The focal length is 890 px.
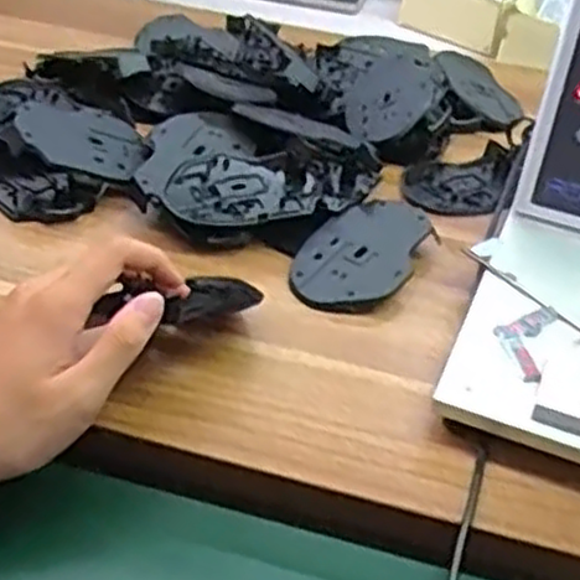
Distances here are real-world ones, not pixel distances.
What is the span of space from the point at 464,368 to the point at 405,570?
0.366 ft

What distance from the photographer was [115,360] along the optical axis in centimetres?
41.9

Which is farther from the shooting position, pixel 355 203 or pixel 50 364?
pixel 355 203

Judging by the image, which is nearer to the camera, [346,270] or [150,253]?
[150,253]

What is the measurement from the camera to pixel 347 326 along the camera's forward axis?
54.4cm

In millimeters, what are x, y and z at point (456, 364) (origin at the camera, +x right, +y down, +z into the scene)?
(90, 40, 485)

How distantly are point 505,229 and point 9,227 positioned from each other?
0.334m

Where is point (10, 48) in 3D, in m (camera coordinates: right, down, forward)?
(-0.286, -0.246, 0.895)

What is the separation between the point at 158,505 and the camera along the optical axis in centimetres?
45.3

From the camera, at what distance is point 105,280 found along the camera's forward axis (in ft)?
1.422

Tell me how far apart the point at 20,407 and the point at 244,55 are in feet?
1.654

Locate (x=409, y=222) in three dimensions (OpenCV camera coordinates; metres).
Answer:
(0.081, -0.046, 0.603)

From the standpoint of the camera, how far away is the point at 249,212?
59.0 centimetres

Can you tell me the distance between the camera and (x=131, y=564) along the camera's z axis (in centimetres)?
42.8

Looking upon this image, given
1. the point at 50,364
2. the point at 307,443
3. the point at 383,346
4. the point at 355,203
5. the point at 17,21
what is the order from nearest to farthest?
the point at 50,364, the point at 307,443, the point at 383,346, the point at 355,203, the point at 17,21

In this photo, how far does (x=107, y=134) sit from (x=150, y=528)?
0.323 metres

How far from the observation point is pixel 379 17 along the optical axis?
107.4 cm

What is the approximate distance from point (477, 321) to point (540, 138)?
0.147 meters

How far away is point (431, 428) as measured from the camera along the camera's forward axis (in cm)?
47.3

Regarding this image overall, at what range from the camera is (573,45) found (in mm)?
547

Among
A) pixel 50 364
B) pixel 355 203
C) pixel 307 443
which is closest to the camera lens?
pixel 50 364

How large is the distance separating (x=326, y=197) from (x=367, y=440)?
203mm

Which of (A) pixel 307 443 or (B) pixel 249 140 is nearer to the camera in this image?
(A) pixel 307 443
